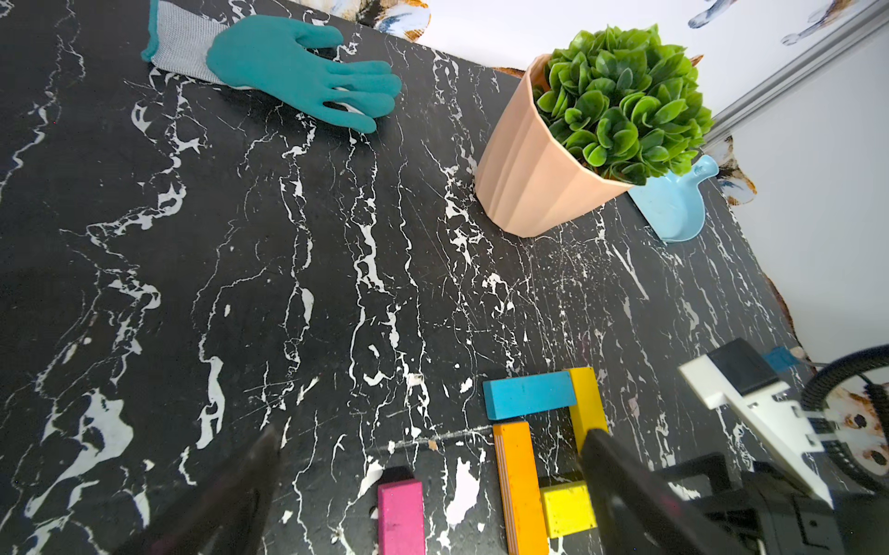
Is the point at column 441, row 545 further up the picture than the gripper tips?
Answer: No.
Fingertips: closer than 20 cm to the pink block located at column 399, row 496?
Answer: Yes.
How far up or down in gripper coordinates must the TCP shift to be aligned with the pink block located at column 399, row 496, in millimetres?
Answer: Down 136 mm.
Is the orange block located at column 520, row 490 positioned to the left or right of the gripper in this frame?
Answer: Right.
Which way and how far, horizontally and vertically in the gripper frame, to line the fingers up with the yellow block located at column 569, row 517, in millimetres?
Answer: Right 108 mm, down 189 mm.
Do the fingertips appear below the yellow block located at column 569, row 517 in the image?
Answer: No.
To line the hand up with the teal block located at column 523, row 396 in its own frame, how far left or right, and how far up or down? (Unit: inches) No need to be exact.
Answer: Right 3 in, down 5 in.
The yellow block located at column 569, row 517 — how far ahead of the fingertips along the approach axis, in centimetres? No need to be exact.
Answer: Roughly 8 cm.
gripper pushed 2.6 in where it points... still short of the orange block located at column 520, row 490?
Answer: Yes.
